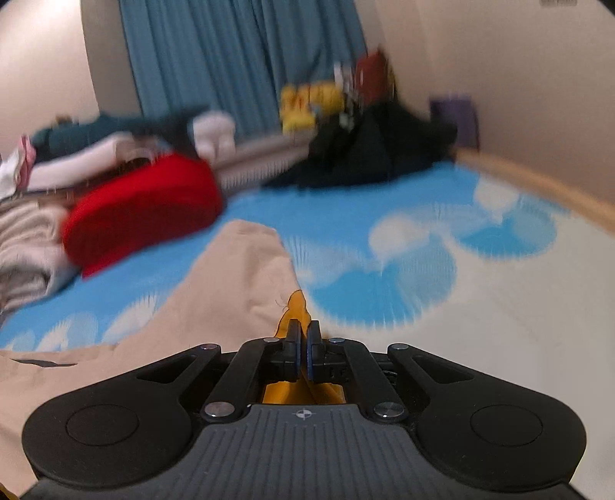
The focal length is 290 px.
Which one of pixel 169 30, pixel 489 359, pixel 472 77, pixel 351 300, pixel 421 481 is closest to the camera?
pixel 421 481

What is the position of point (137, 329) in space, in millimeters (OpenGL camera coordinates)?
(-346, -143, -507)

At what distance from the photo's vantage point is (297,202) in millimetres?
885

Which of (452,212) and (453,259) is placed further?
(452,212)

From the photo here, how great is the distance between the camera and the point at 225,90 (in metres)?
1.700

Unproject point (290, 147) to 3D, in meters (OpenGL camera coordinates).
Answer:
(-0.074, 0.540, -1.319)

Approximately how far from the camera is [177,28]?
1.375 m

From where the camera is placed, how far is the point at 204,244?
78.4 cm

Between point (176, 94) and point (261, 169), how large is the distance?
1.022m

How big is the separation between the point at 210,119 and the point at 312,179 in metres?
0.725

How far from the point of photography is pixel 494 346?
0.290 metres

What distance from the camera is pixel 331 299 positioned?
46.0 cm

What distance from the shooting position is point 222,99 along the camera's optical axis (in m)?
1.727

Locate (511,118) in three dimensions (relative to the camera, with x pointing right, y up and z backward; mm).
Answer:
(871, 597, -884)

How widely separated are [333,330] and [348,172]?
0.616 m

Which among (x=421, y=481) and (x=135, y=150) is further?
(x=135, y=150)

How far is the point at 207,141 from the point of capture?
1272 mm

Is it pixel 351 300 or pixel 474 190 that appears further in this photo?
pixel 474 190

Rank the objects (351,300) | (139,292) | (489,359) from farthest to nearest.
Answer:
(139,292), (351,300), (489,359)

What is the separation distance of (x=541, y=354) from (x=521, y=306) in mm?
90

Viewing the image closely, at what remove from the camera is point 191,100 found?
1.670 m

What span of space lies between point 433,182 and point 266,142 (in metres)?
0.909

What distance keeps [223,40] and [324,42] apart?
28.90 inches
